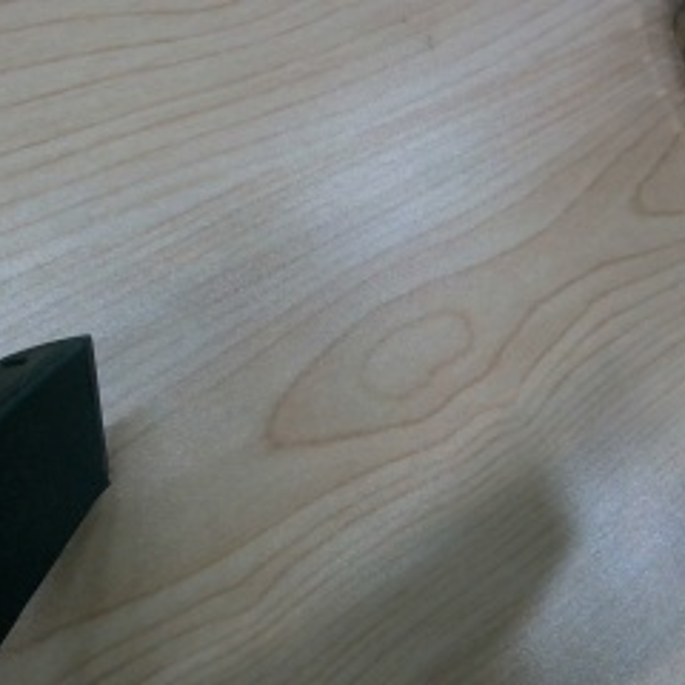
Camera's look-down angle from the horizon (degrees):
67 degrees
